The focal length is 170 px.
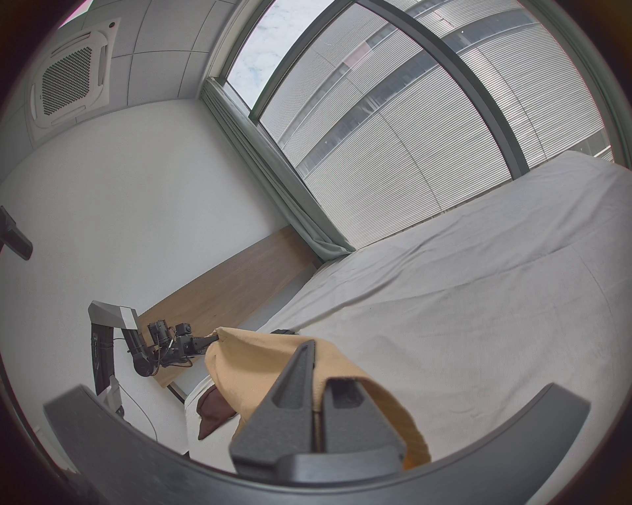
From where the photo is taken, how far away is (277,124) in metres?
1.274

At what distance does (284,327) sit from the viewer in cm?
78.8

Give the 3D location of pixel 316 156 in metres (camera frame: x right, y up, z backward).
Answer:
(0.003, 0.746, -1.220)

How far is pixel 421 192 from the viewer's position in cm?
94.5

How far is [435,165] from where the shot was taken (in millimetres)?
828

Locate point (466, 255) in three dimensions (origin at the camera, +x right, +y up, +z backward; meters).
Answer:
(0.461, -0.009, -0.416)

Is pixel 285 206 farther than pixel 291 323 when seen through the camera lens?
Yes

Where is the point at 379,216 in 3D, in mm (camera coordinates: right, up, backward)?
(453, 260, -1166)

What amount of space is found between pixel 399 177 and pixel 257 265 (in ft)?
3.742

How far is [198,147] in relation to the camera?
4.012ft

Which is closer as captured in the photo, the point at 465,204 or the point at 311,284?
the point at 465,204

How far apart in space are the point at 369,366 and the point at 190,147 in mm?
1931

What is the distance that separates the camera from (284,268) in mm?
1327

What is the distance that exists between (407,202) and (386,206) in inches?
5.82

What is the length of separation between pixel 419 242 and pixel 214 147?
1.843m

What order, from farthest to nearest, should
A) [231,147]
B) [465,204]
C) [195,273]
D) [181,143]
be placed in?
[231,147]
[181,143]
[195,273]
[465,204]

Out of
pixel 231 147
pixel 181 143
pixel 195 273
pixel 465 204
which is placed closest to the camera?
pixel 465 204

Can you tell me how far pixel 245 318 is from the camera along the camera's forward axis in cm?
100.4

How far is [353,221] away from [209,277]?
3.565ft

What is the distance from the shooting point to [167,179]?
98.5 centimetres

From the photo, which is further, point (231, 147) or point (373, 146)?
point (231, 147)

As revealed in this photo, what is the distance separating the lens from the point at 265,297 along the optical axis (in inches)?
45.13

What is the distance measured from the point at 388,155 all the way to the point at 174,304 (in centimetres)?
158.0
